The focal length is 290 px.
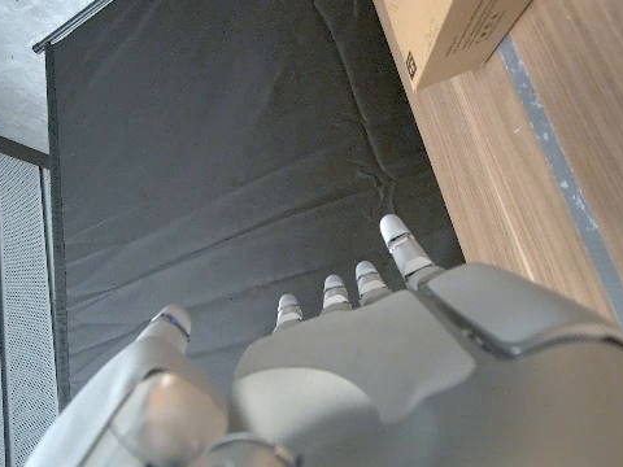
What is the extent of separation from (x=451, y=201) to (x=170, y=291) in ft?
1.765

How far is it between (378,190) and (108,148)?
647 mm

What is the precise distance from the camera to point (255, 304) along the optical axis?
0.537 meters

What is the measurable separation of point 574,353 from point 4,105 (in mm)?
1690

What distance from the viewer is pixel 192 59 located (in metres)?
0.666

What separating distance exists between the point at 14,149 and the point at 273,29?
4.476ft

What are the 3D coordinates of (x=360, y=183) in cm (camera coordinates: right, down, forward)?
(8.8, -8.4, 54.8)

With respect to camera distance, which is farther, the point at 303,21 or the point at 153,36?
the point at 153,36

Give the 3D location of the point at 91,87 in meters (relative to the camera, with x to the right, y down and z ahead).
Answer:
(-0.587, -0.356, 0.730)

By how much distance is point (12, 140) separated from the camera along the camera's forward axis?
3.936ft

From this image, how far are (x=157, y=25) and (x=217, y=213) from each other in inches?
19.91

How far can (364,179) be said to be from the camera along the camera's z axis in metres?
0.549

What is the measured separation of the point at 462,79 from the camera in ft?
1.105

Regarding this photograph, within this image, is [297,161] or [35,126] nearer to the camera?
[297,161]

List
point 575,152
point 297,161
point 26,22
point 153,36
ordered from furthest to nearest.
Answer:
point 26,22, point 153,36, point 297,161, point 575,152

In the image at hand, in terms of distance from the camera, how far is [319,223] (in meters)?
0.545

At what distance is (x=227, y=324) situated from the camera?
54.0cm

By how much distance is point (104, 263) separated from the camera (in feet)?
2.016

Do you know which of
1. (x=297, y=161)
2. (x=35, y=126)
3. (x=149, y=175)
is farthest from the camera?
(x=35, y=126)

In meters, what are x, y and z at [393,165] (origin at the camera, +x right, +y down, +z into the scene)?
(0.148, -0.114, 0.547)

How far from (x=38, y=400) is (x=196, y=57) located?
1.299 metres

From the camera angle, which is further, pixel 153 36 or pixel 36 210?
pixel 36 210

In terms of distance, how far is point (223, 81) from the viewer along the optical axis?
24.97 inches
